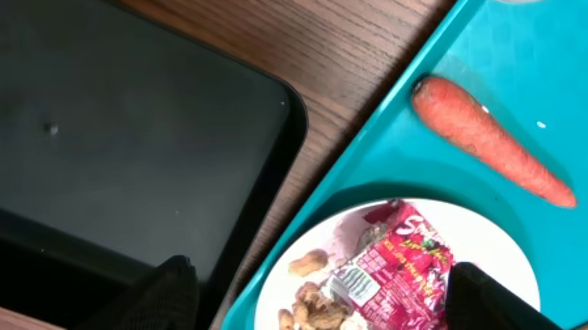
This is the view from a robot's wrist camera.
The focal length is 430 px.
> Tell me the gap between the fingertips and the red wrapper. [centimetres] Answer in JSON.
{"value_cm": 18.6}
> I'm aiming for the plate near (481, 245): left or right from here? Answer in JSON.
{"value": "right"}
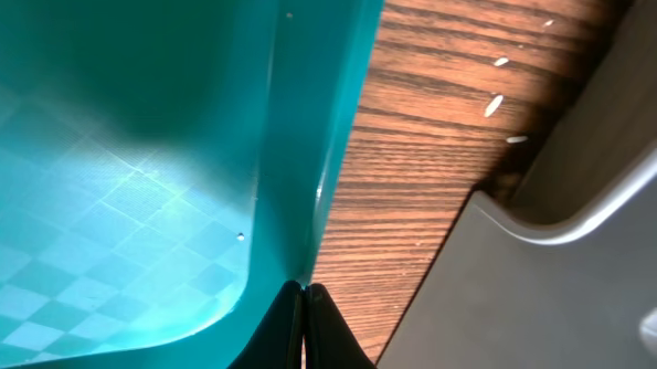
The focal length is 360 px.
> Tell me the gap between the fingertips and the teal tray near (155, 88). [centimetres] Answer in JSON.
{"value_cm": 6.3}
